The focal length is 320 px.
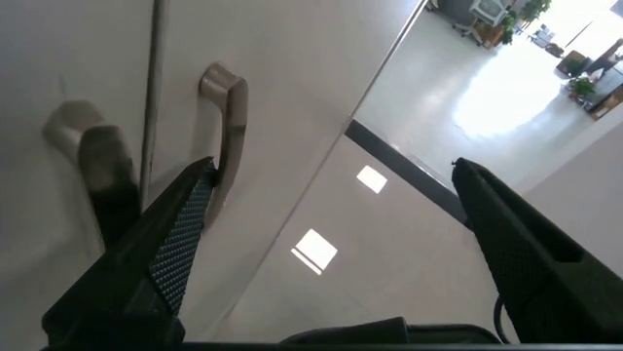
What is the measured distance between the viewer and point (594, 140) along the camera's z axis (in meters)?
1.157

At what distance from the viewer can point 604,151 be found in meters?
1.140

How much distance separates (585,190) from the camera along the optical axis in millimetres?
1191

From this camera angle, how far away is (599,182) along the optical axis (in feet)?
3.810

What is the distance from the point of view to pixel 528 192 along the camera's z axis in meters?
1.318

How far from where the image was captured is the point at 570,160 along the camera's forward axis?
1.211 m

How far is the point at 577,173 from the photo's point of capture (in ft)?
3.944
